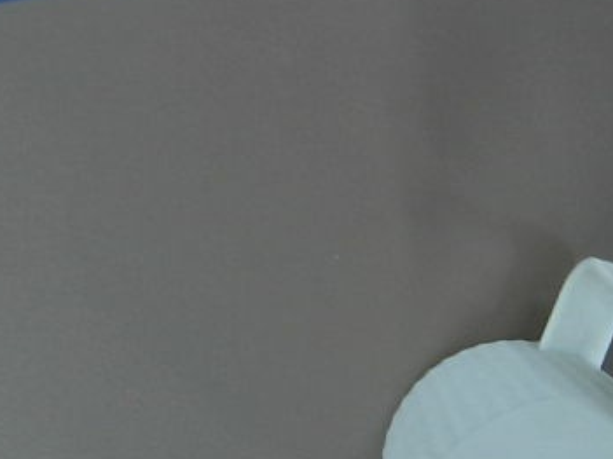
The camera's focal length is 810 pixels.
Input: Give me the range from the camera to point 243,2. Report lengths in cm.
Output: 22.7
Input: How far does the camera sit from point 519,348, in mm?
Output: 228
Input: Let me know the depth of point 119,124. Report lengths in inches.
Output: 9.1
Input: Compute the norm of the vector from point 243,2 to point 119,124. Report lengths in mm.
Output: 49
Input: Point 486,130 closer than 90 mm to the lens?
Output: no
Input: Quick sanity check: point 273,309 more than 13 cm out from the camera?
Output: yes
